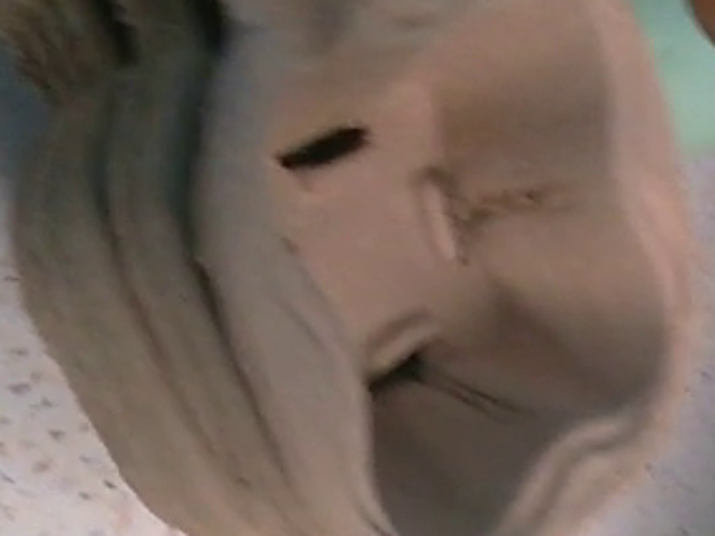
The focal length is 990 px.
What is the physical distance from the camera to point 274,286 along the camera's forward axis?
136 mm

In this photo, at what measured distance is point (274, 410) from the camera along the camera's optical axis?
138 mm

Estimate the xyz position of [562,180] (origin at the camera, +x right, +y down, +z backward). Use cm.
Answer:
(4.2, -1.8, -19.8)

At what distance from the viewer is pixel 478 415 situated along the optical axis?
18.7 centimetres

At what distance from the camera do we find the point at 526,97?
199 mm

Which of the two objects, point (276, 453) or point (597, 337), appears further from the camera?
point (597, 337)

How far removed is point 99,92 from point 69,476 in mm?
99

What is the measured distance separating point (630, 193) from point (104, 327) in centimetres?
10.0

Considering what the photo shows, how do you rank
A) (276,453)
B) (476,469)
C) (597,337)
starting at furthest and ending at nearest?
(597,337)
(476,469)
(276,453)

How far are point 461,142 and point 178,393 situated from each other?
0.286 ft

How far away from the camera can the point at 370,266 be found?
0.661 ft

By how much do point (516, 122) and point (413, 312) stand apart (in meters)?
0.044

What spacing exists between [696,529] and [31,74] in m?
0.266

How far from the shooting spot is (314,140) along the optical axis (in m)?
0.188

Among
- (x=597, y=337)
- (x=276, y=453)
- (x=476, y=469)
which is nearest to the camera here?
(x=276, y=453)

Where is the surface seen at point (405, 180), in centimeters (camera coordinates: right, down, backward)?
(1.0, -1.8, -20.5)

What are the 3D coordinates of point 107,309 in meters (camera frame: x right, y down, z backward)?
(-0.038, 0.007, -0.159)

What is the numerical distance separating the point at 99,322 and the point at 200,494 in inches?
1.29

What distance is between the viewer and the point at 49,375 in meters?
0.224

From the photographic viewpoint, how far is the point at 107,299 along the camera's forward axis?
0.158m

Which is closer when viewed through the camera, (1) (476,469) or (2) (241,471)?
(2) (241,471)

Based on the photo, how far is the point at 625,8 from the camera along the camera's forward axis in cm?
18.3

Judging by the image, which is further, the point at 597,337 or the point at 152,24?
the point at 597,337
